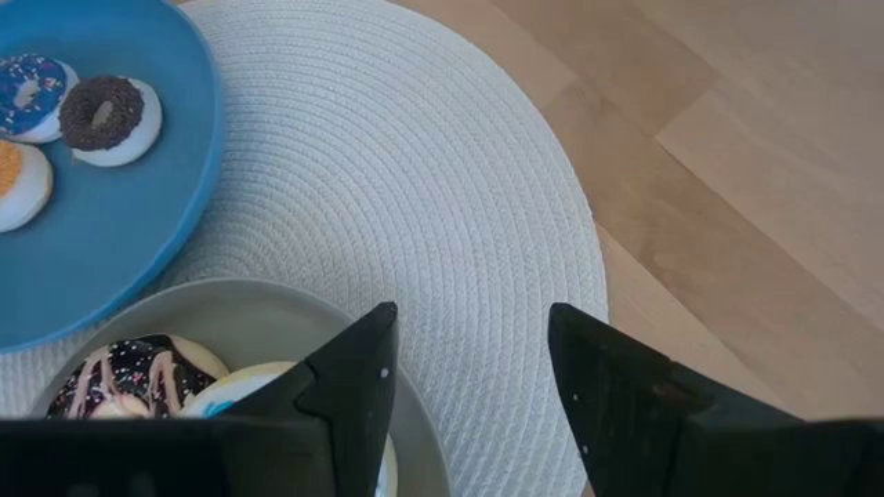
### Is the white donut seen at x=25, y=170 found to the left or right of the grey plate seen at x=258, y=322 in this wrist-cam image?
Left

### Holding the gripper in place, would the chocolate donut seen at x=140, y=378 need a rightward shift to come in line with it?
Yes

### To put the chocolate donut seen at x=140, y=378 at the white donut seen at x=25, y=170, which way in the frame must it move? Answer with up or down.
Up

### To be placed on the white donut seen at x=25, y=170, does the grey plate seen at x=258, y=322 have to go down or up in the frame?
Up

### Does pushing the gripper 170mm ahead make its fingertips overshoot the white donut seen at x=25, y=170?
Yes

